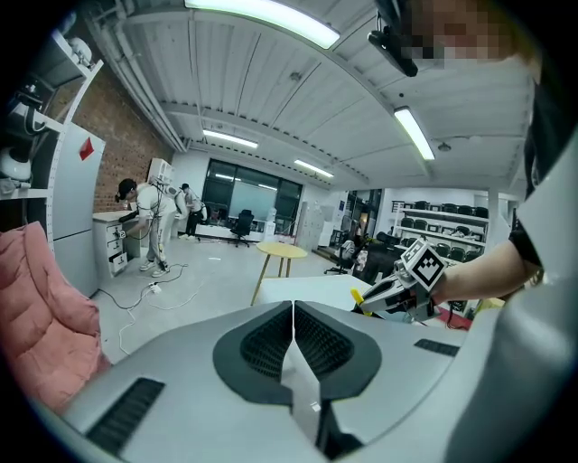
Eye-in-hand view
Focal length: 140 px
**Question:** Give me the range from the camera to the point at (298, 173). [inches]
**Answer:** It's 195 inches away.

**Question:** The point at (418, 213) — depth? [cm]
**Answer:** Looks like 244 centimetres.

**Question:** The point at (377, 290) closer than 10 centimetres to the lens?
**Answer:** No

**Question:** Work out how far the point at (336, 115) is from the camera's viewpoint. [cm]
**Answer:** The camera is 178 centimetres from the point at (336, 115).

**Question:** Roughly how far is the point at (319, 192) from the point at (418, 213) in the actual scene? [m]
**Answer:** Roughly 3.64 metres.

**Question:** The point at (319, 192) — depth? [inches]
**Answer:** It's 211 inches away.

